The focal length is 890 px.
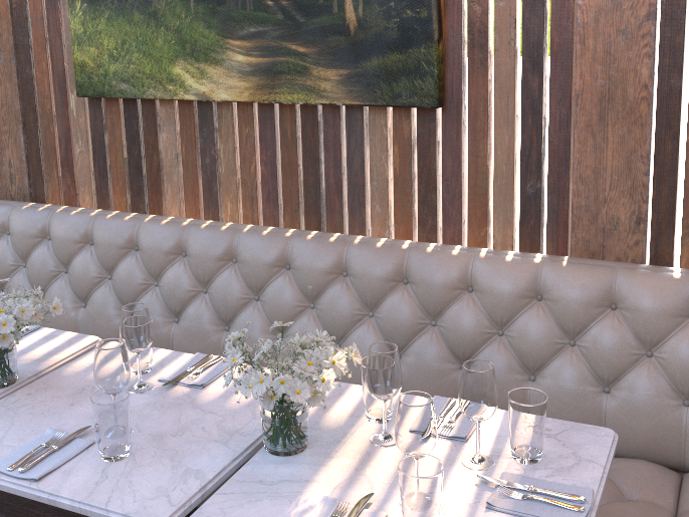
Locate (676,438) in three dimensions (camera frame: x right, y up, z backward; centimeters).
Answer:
(102, -55, -281)

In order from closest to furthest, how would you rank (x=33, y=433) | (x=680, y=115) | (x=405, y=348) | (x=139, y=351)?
(x=33, y=433)
(x=139, y=351)
(x=680, y=115)
(x=405, y=348)

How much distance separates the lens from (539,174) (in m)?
3.08

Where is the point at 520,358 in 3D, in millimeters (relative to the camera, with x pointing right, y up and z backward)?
(586, -331, -3004)

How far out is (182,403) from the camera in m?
2.47

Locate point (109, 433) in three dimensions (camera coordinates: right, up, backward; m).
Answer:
(-0.56, -0.41, -2.15)

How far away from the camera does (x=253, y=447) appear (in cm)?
225

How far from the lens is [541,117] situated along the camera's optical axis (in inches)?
119

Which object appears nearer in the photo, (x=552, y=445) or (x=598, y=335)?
(x=552, y=445)

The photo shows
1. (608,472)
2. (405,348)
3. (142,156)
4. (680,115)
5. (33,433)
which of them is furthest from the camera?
(142,156)

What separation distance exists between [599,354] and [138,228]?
6.25 feet

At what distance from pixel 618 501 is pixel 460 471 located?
77 centimetres

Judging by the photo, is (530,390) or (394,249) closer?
(530,390)

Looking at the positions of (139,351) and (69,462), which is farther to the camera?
(139,351)

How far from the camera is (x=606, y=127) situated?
9.62 feet

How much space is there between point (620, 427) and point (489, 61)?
50.4 inches

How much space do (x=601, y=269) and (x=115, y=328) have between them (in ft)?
6.44

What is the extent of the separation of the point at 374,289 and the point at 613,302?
821 mm

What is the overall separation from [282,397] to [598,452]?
2.51 feet

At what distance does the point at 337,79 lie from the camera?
10.6 feet

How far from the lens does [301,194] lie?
11.6 ft

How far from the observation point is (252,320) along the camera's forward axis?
3.42m

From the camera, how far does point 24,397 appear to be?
2534mm
